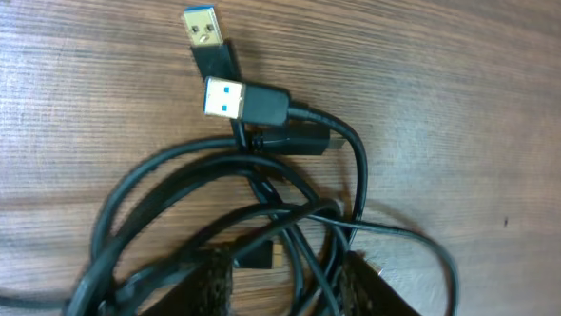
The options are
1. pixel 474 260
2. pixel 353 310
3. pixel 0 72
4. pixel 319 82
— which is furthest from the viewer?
pixel 474 260

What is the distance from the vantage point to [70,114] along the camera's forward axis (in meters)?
0.132

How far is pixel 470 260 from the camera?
0.237 m

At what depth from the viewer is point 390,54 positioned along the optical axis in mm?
171

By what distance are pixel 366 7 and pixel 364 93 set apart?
0.148ft

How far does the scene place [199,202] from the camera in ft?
0.521

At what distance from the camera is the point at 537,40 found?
20.1 centimetres

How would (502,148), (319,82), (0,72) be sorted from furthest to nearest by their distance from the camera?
1. (502,148)
2. (319,82)
3. (0,72)

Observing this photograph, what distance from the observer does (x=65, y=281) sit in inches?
5.86

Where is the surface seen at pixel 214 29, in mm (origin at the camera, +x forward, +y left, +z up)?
(106, 23, 44)

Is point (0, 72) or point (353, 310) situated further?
point (0, 72)

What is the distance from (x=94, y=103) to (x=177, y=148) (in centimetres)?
3.9

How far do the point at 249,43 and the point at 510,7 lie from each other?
0.170 metres

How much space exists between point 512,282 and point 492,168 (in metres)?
0.120

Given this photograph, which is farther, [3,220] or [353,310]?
[3,220]

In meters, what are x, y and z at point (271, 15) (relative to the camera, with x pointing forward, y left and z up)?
(0.147, 0.004, 0.068)

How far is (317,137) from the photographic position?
0.146 m

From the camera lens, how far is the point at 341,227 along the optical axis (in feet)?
0.593

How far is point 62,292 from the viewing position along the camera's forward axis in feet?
0.491

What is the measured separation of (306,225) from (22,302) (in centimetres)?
14.1

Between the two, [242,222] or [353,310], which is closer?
[353,310]

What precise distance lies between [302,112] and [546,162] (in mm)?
225

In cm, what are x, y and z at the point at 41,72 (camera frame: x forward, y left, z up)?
(12.6, 9.6, 3.4)
